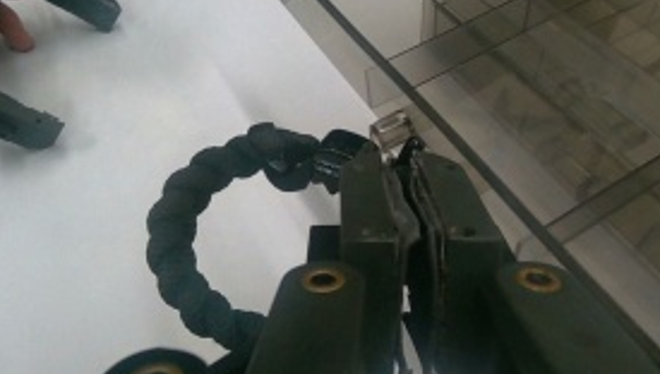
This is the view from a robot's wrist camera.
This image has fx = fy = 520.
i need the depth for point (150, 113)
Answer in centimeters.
About 28.4 cm
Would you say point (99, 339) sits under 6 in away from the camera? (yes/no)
No
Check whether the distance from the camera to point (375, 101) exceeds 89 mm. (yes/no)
Yes
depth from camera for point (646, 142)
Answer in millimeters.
About 174 mm
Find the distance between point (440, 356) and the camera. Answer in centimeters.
About 7.7 cm
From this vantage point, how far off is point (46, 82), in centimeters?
About 30.9 cm
